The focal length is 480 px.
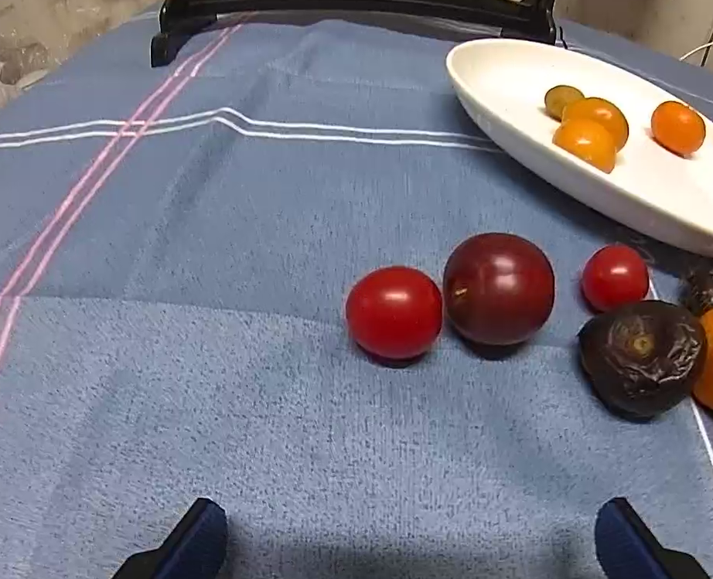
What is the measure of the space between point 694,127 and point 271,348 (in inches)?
13.25

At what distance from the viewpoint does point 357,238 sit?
198 mm

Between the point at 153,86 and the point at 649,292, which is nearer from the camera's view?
the point at 649,292

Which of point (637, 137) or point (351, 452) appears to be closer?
point (351, 452)

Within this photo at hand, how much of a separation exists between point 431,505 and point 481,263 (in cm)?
7.6

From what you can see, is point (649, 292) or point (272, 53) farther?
point (272, 53)

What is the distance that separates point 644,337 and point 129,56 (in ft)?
1.481

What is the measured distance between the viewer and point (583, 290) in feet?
0.589

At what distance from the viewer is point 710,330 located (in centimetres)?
13.8

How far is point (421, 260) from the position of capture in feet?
0.625

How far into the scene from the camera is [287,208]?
21.0cm

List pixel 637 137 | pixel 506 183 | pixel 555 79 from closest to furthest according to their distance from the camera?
pixel 506 183 → pixel 637 137 → pixel 555 79

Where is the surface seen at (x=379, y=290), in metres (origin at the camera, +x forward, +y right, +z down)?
(0.146, 0.007, 0.000)

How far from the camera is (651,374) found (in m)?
0.131

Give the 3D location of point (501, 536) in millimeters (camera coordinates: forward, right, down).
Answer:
(115, 40, 68)

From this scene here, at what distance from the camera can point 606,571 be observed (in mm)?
86

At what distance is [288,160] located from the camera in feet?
0.781

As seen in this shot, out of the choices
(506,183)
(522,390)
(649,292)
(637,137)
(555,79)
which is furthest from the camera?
(555,79)

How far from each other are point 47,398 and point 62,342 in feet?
0.079

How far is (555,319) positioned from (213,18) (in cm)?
46.1

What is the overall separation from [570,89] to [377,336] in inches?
9.44

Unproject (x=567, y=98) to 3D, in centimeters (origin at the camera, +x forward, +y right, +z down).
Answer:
(27.3, 13.1, -13.1)

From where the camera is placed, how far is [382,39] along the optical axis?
0.399m
